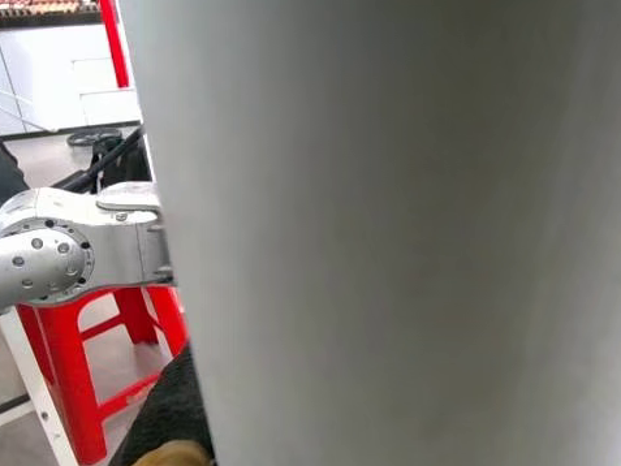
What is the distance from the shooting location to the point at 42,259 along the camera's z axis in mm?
256

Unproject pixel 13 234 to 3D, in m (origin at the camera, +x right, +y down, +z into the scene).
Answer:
(-0.137, 0.001, 0.250)

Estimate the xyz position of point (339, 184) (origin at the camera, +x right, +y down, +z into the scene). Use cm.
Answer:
(0.2, -0.4, 4.3)

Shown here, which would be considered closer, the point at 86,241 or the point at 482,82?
the point at 482,82

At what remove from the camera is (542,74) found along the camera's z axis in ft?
0.12

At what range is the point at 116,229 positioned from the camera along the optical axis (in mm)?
264

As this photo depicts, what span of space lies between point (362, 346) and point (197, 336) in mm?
20

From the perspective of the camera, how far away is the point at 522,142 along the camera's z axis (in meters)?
0.04

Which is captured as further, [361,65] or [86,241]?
[86,241]

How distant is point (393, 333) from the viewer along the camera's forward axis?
47 mm

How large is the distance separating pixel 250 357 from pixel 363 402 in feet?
0.04

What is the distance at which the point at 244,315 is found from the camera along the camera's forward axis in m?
0.05

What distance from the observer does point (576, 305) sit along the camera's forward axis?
1.77 inches

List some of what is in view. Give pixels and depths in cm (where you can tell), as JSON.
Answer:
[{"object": "red stool", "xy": [72, 374]}, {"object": "leg", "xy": [430, 237], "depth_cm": 4.3}]

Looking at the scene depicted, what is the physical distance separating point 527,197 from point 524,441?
0.084 feet

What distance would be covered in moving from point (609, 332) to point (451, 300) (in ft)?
0.05

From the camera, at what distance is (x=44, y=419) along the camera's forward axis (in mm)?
1060
